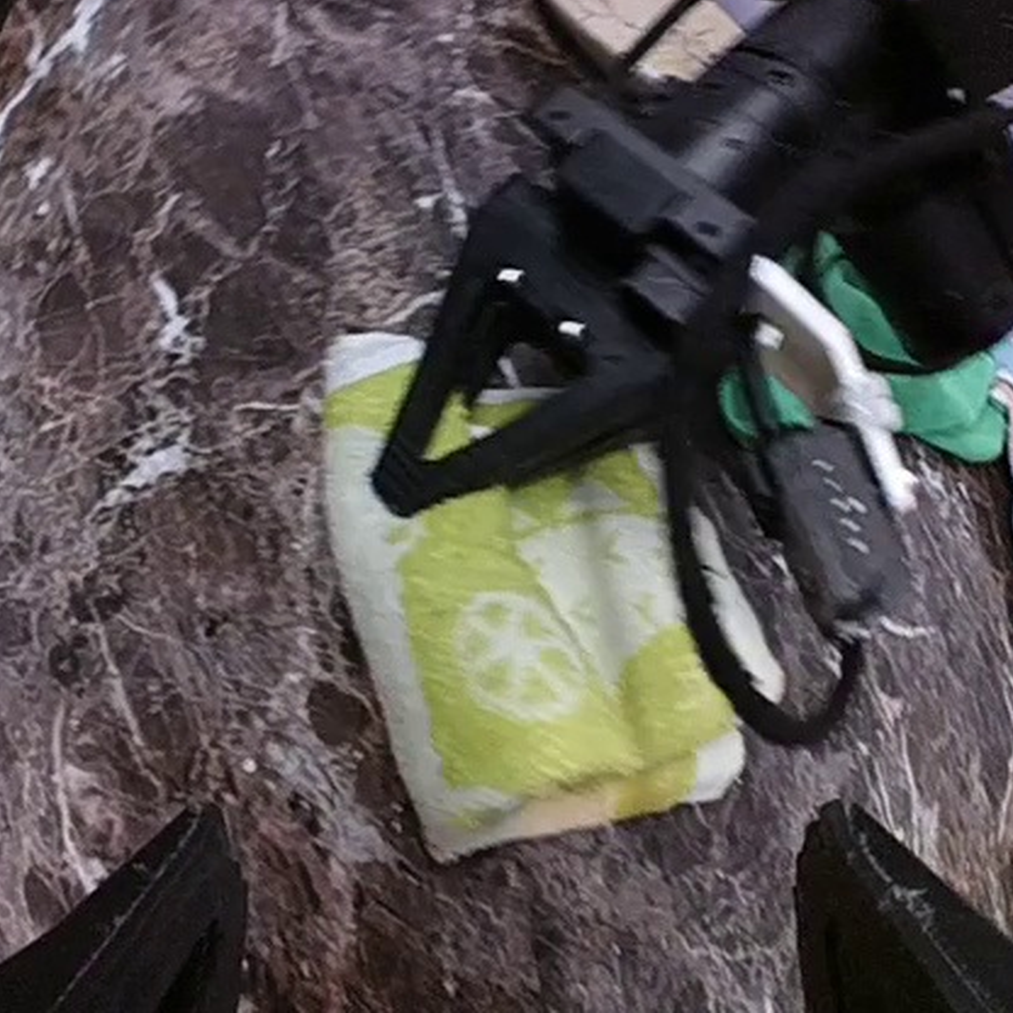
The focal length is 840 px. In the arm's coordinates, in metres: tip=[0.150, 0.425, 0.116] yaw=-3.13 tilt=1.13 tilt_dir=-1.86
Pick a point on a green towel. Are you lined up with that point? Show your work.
Green towel: at (948, 410)
Where the gripper would land, going straight down: (276, 877)
Error right in the image ≈ 0.301 m
Error up in the image ≈ 0.219 m
Image right, in the arm's axes = (cos(yaw), sin(yaw)) = (cos(-3.13), sin(-3.13)) = (-1.000, -0.012)
Image up, in the arm's axes = (-sin(yaw), cos(yaw)) = (0.012, -1.000)
Move = error right × image right + error up × image up = 0.301 × (-1.000, -0.012) + 0.219 × (0.012, -1.000) = (-0.298, -0.223) m
Target = tip + move = (0.150, 0.425) + (-0.298, -0.223) = (-0.148, 0.202) m
Length of the move = √((-0.298)² + (-0.223)²) = 0.372 m
Lined up (within 0.02 m)? 0.372 ≥ 0.02, so no
